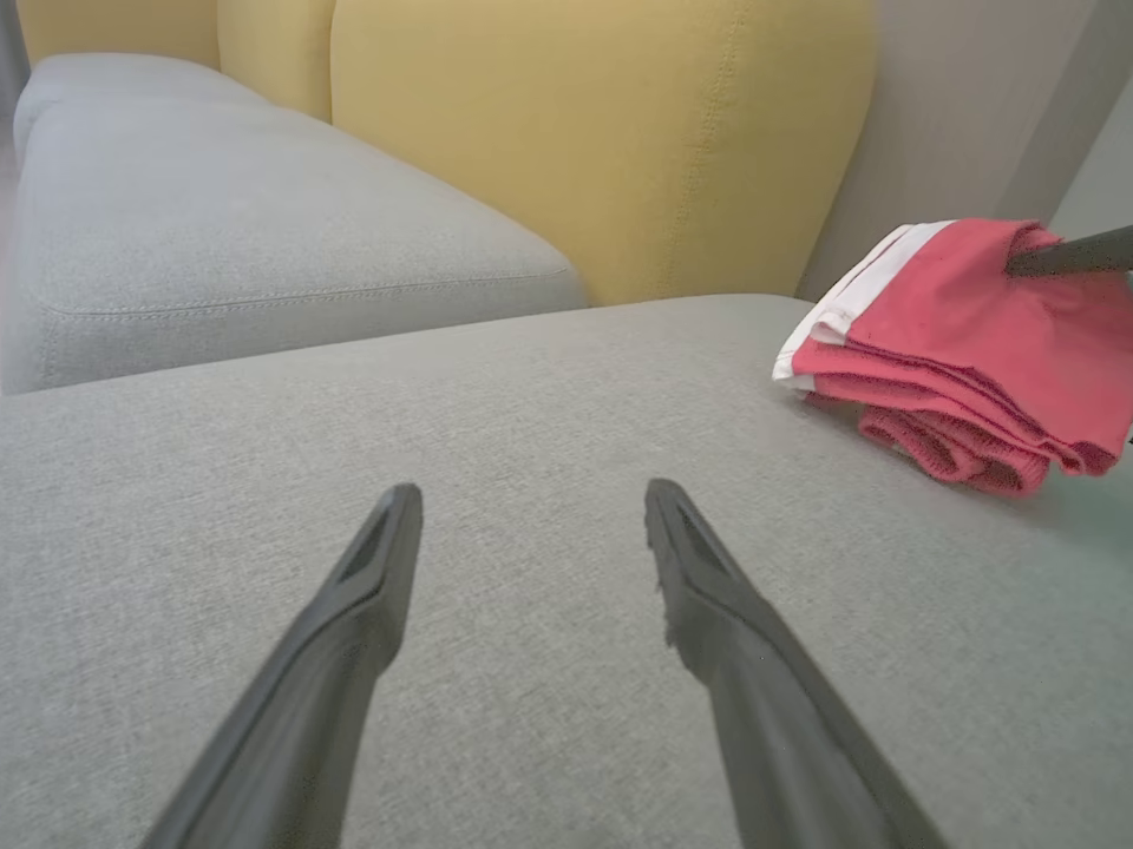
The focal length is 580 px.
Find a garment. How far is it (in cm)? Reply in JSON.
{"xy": [966, 341], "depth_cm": 29.6}
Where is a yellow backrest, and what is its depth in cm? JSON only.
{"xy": [600, 143], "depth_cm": 68.4}
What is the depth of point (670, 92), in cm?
59.9
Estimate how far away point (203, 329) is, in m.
0.465
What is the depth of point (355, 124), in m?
1.260
